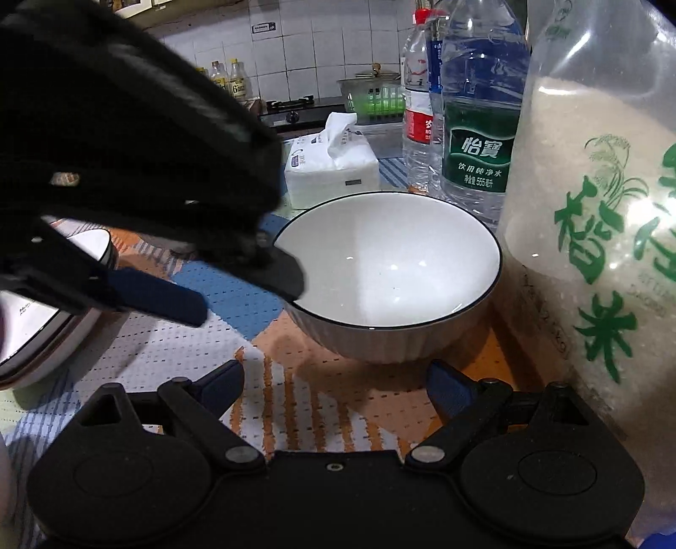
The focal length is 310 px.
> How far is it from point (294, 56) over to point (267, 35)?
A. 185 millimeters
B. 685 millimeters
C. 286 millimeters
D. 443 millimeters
A
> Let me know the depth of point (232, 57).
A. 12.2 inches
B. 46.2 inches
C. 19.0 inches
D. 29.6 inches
B
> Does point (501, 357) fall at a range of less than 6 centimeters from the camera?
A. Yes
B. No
B
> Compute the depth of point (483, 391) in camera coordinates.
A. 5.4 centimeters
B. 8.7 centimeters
B
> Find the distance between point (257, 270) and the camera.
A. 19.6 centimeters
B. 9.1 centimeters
B
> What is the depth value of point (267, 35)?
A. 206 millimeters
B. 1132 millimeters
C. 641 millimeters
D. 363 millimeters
B
